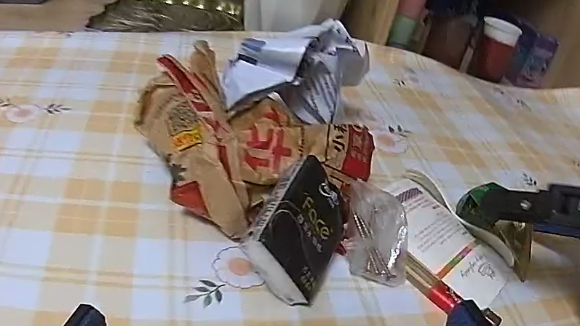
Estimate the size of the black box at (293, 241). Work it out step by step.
Physical size ≈ 6.6 cm
Edges: (267, 286), (330, 181)
Size in pixels = √((330 - 267)² + (286 - 181)²) = 122 px
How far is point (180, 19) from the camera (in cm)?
61.3
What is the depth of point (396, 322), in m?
0.235
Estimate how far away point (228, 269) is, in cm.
24.2
